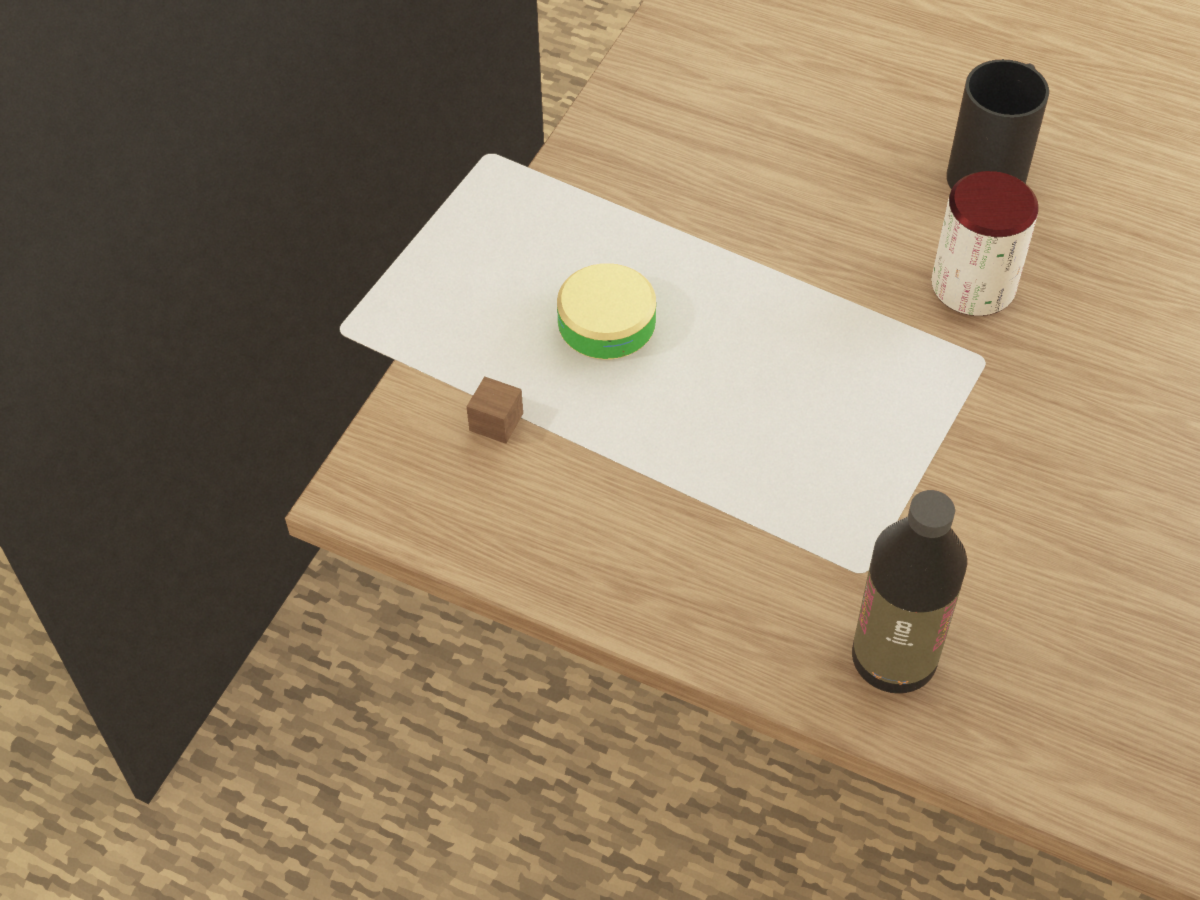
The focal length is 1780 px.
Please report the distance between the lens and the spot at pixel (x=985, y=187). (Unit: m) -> 1.49 meters
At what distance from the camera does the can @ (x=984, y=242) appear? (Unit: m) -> 1.47 meters
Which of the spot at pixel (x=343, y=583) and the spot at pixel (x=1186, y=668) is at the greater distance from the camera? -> the spot at pixel (x=343, y=583)
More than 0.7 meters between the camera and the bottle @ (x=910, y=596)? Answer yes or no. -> yes
